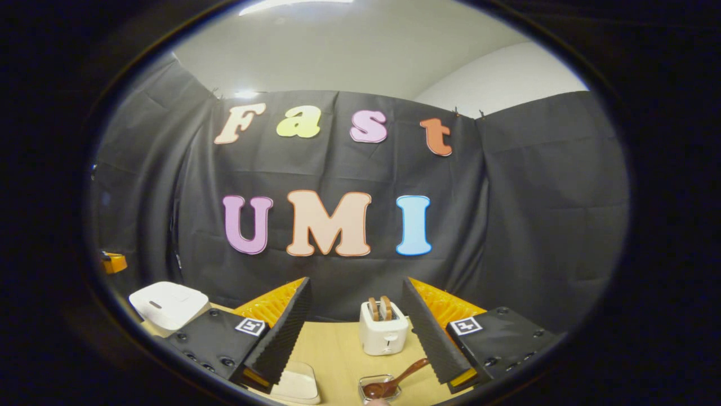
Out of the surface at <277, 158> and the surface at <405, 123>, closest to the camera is the surface at <277, 158>.
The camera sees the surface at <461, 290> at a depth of 30.4 in.
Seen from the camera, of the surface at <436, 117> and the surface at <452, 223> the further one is the surface at <436, 117>.
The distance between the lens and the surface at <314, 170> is 30.2 in.
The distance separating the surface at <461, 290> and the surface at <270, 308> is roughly 39.8 in.
